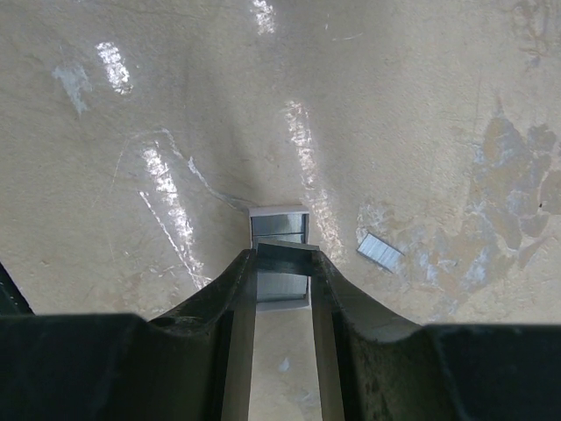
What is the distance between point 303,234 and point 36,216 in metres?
0.130

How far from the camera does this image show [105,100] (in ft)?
0.507

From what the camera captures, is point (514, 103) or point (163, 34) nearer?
point (163, 34)

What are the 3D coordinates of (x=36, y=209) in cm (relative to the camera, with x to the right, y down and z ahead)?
(-11.9, -0.3, 16.2)

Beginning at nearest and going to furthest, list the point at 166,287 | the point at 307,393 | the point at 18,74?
1. the point at 18,74
2. the point at 166,287
3. the point at 307,393

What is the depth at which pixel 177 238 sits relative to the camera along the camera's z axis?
0.176 meters

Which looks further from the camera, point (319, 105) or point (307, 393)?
point (307, 393)

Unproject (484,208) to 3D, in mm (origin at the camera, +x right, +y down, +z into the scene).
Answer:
(115, -4, 200)

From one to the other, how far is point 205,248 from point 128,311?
0.054 m

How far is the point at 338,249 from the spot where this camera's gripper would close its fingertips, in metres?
0.052

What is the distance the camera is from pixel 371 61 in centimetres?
16.8

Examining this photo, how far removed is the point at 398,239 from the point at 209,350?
0.533ft

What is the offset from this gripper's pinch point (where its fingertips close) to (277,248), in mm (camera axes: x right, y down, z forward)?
(-3, -4, 1)

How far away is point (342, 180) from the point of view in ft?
0.597

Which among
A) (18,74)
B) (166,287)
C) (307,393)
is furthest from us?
(307,393)

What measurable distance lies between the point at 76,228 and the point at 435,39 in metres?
0.200

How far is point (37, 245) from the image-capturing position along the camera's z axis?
16.6cm

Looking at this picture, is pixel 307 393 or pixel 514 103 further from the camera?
pixel 307 393

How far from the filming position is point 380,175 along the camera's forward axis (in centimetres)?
18.5

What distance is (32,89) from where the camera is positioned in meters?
0.149

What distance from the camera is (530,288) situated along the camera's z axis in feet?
0.726

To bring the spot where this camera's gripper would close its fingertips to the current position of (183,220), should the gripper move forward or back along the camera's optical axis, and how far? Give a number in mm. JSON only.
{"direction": "forward", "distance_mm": 25}

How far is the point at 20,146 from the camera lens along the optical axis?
0.154m

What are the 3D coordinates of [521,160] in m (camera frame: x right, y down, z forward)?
(0.134, -0.031, 0.196)

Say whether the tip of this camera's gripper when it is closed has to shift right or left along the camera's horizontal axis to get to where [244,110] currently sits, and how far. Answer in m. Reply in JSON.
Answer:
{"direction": "left", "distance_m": 0.019}

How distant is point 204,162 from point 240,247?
0.157 ft

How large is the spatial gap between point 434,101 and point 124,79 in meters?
0.152
